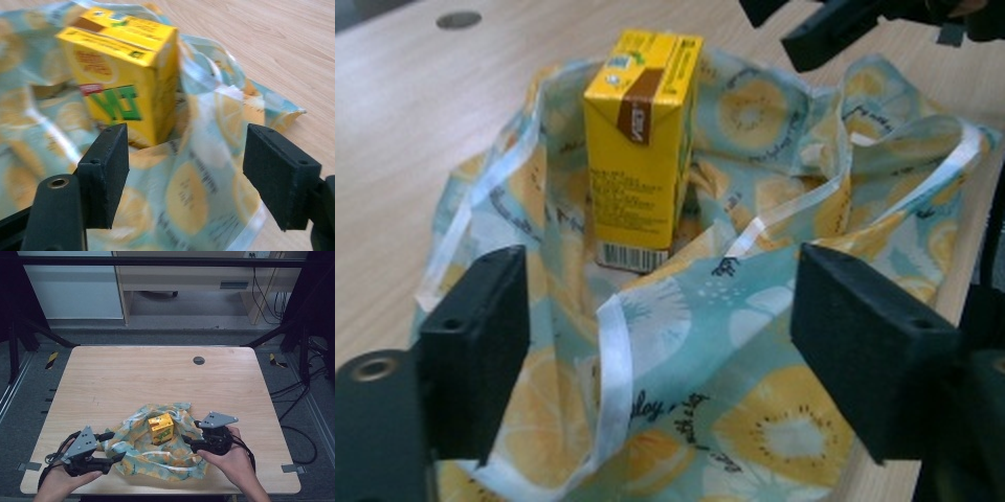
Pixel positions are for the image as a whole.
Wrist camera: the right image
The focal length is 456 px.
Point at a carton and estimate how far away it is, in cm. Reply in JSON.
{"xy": [641, 147], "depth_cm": 19.1}
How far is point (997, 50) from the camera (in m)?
0.404
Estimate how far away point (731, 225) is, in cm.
25.4
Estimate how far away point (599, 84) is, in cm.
18.5
